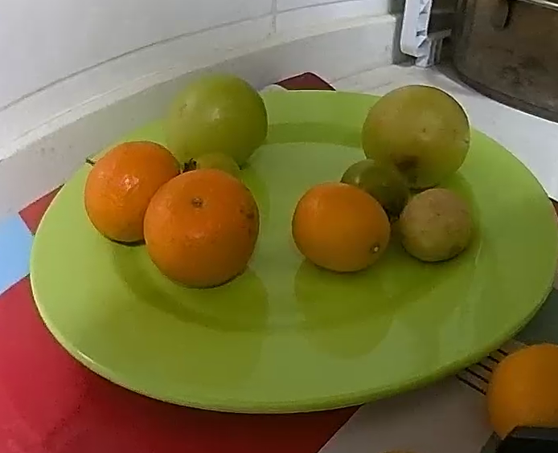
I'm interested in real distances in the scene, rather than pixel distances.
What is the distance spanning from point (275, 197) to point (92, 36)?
0.140m

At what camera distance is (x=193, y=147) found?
227 millimetres

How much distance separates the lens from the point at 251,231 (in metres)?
0.175

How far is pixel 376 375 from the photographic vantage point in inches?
5.03

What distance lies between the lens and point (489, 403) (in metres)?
0.116

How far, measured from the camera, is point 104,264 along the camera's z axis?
0.184m

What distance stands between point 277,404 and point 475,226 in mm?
118

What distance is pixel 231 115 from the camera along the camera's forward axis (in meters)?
0.225

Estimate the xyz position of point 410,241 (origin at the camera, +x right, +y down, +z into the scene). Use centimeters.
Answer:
(4.8, 0.5, 17.7)

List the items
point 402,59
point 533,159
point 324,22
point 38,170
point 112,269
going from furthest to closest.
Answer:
point 402,59 > point 324,22 > point 533,159 > point 38,170 > point 112,269

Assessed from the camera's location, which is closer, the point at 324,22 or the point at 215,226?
the point at 215,226

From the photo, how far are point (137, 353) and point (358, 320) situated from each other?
0.234 feet

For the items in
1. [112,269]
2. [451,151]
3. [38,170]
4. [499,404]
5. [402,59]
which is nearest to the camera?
[499,404]

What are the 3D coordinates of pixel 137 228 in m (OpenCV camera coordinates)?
(-0.055, -0.001, 0.187)

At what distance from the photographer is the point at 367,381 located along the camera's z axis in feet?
0.412

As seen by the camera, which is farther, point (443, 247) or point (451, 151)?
point (451, 151)

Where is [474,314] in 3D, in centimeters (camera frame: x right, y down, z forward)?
(6.2, 2.7, 14.7)

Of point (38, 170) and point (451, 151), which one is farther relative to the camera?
point (38, 170)

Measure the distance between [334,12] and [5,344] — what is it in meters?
0.321

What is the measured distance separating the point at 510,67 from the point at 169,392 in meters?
0.326

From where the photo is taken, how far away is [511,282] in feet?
0.517

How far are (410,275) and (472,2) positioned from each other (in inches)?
10.50

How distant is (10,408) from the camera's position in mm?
148
